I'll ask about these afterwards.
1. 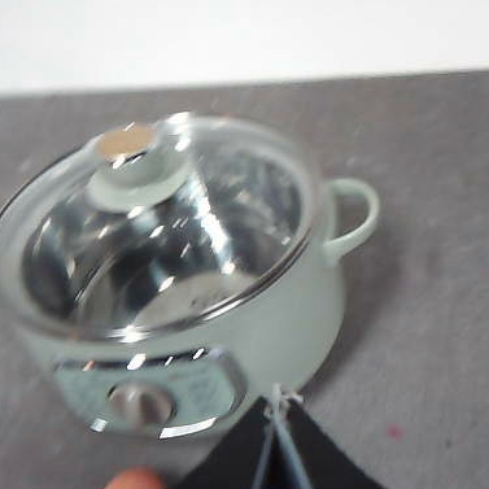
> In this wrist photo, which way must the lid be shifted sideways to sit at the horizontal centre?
right
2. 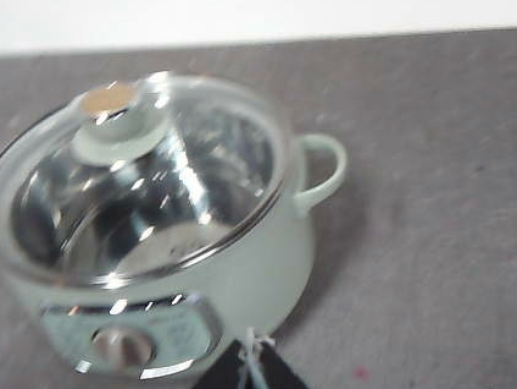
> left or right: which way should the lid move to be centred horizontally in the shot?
right
